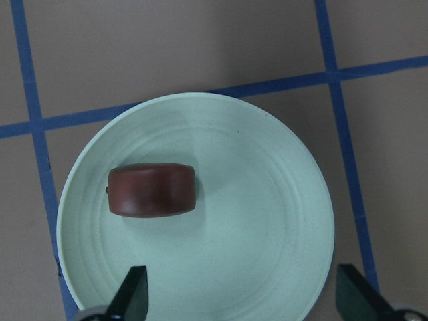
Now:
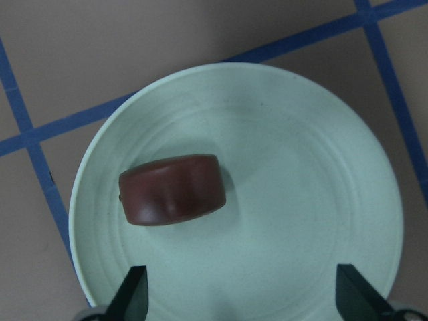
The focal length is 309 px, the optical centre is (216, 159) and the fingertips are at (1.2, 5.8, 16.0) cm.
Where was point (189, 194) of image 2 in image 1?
[165, 195]
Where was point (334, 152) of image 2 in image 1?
[290, 180]
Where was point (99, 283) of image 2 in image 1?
[74, 261]
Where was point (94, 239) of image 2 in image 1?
[77, 222]
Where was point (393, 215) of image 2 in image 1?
[327, 239]
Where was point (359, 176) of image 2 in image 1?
[306, 203]
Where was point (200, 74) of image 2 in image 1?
[192, 99]
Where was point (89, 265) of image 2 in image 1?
[69, 244]
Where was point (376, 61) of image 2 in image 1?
[335, 112]
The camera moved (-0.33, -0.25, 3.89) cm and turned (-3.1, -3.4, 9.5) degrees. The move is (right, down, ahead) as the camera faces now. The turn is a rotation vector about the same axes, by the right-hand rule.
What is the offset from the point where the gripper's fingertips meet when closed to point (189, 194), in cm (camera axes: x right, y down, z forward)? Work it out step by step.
Same point in image 1: (165, 195)
Lens distortion: small, but the point shifts too little to triangulate reliably
Depth ≈ 17.1 cm
Right of the camera = (x - centre x) · depth / focal length = (189 - 216) · 17.1 / 309 = -1.5 cm
Down from the camera = (y - centre y) · depth / focal length = (194 - 159) · 17.1 / 309 = 1.9 cm
Offset = (right, down, depth) - fingertips = (-1.5, 1.9, 17.1) - (1.2, 5.8, 16.0) = (-2.7, -3.9, 1.1) cm
Between the fingers? no
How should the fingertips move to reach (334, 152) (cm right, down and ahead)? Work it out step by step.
Same point in image 1: (290, 180)
Lens distortion: small
Without the rotation = (290, 180) rotated by (3.1, 3.4, -9.5) degrees = (311, 149)
Shift in x = 311 - 334 = -23 px
Pixels from centre = 311 - 216 = 95 px
Depth = (focal length · move right - pixels from centre · move ahead) / shift = (309 · (-0.33) - 95 · 3.89) / (-23) = (-101.97 - 369.55) / (-23) = -471.52 / (-23) = 20.5 cm
Right of the camera = (x - centre x) · depth / focal length = (334 - 216) · 20.5 / 309 = 7.8 cm
Down from the camera = (y - centre y) · depth / focal length = (152 - 159) · 20.5 / 309 = -0.5 cm
Offset = (right, down, depth) - fingertips = (7.8, -0.5, 20.5) - (1.2, 5.8, 16.0) = (6.6, -6.3, 4.5) cm
Between the fingers? no
